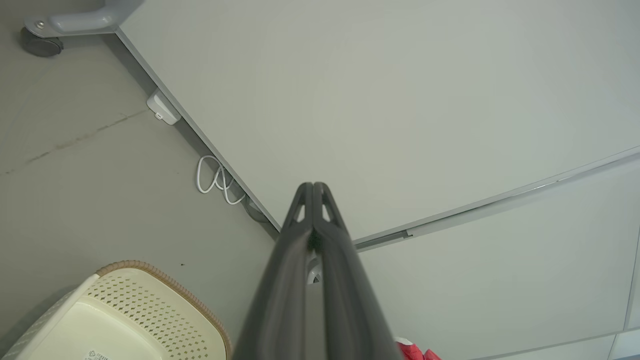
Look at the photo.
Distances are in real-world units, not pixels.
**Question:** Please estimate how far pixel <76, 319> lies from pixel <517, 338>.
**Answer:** 1784 millimeters.

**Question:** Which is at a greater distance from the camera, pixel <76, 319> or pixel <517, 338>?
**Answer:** Pixel <517, 338>.

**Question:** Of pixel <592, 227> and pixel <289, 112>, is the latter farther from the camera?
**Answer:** No.

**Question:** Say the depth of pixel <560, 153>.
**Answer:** 695 millimeters.

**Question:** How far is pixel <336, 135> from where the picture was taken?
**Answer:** 711 millimeters.

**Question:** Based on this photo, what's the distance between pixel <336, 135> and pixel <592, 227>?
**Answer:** 971 millimeters.

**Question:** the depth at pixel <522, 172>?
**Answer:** 736 millimeters.

